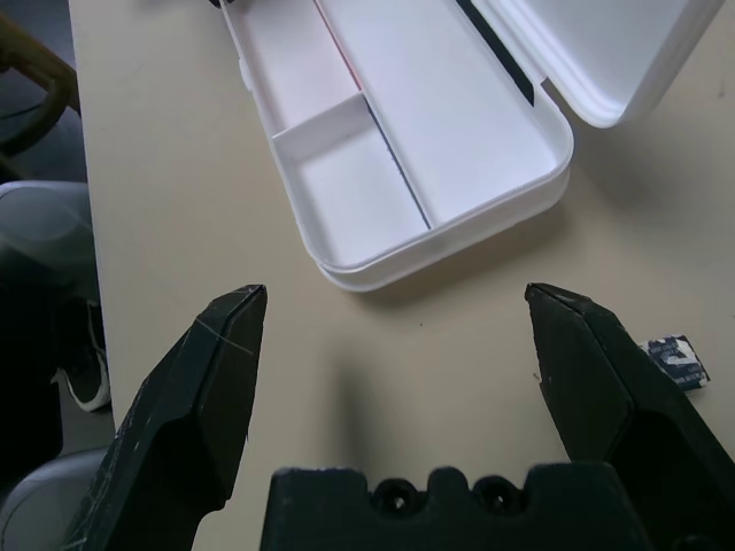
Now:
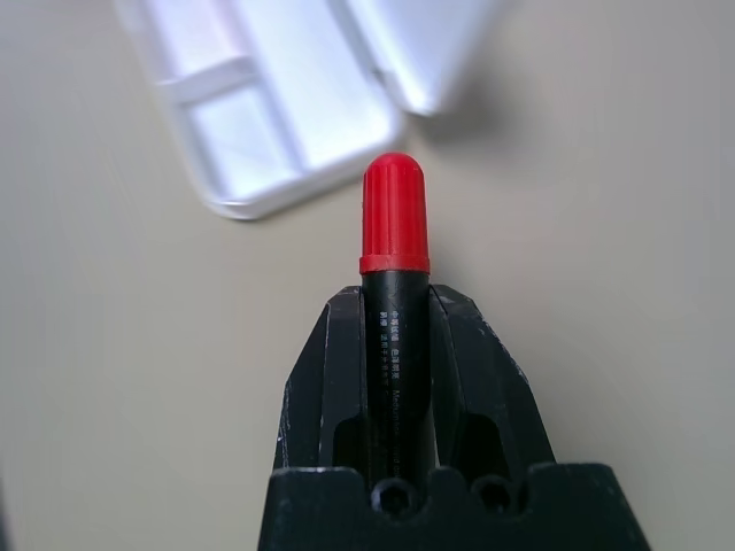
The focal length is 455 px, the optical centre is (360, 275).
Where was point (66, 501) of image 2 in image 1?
out of view
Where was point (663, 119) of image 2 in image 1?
out of view
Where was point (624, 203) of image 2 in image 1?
out of view
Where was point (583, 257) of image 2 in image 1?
out of view
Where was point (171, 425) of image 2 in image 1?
hidden
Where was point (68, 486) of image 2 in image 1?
out of view
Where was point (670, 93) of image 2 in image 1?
out of view
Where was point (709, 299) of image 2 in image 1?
out of view
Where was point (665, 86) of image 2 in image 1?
out of view
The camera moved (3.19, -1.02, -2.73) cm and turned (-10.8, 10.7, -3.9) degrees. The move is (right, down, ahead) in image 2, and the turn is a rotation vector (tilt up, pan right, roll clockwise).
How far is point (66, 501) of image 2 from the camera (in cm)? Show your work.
In image 1: out of view, so can't triangulate
Depth by eye ≈ 16.5 cm
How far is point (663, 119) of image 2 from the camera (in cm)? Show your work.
In image 1: out of view, so can't triangulate
Depth by eye ≈ 19.5 cm
